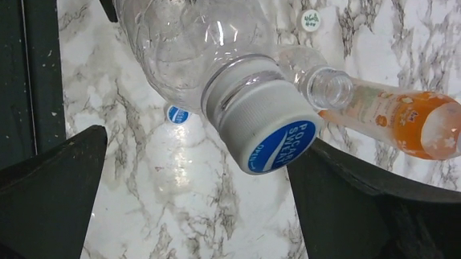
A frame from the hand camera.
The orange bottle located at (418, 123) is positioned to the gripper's right.
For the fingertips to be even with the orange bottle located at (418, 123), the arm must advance 0.075 meters.
